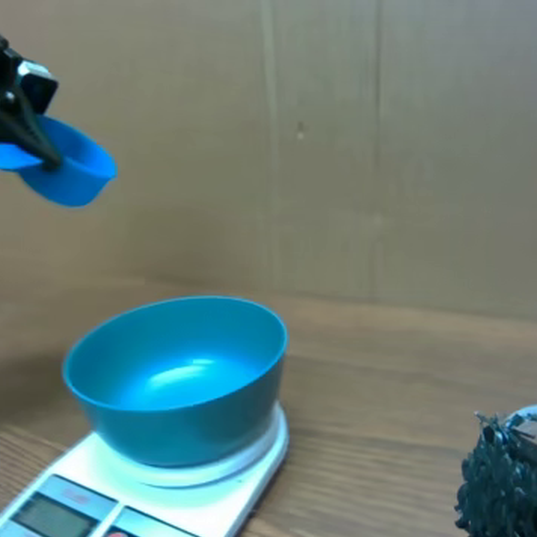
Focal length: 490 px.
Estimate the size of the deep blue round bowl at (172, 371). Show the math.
Real size ~ 13.5 cm
Edge pixels: (79, 403), (282, 362)
Size in the image = sqrt((282 - 79)**2 + (403 - 362)**2) = 207 px
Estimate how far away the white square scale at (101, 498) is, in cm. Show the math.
Real size ~ 19.8 cm
Edge pixels: (4, 511), (278, 469)
Size in the image = sqrt((278 - 4)**2 + (511 - 469)**2) = 277 px
Distance from the camera = focal length * real size / size in the image = 490 * 19.8 / 277 = 35.0 cm
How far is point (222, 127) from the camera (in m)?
0.682
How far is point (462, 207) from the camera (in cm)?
56.6
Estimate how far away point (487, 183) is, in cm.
54.5
